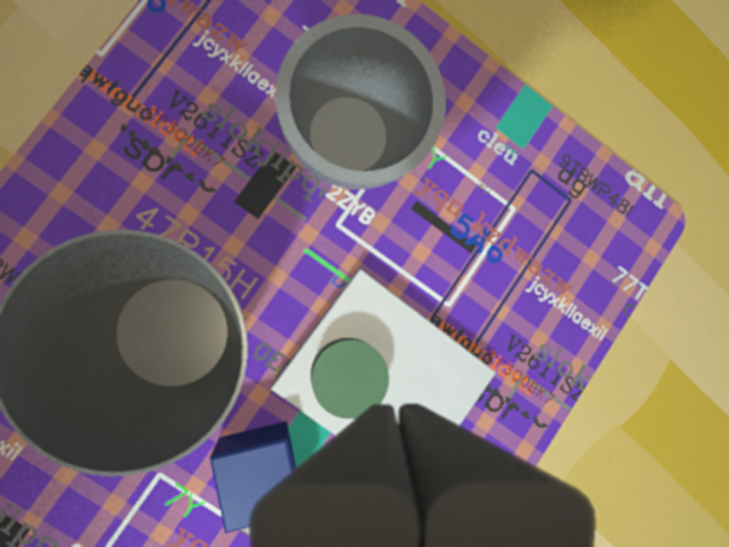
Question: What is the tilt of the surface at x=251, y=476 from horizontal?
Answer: Roughly 0°.

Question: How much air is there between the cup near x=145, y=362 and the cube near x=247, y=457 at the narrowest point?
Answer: Roughly 1.9 cm.

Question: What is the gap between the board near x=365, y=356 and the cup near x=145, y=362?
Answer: Roughly 2.1 cm.

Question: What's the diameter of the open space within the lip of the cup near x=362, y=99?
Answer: Roughly 5.3 cm.

